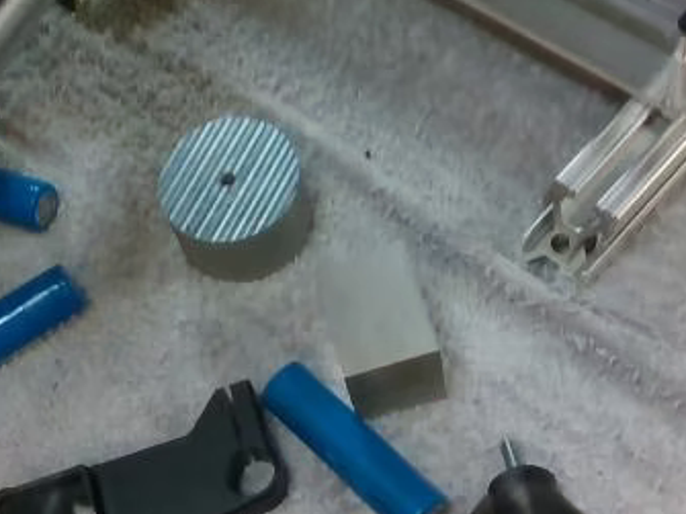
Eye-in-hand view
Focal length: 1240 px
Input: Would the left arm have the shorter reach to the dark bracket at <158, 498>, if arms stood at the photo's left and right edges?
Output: yes
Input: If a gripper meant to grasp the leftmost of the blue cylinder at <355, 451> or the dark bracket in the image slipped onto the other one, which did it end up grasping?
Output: the blue cylinder
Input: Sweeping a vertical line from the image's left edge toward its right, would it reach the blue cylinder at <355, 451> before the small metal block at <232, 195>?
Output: no
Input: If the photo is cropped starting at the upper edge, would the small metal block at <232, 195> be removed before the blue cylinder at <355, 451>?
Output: yes
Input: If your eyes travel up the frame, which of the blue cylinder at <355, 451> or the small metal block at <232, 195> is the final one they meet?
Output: the small metal block
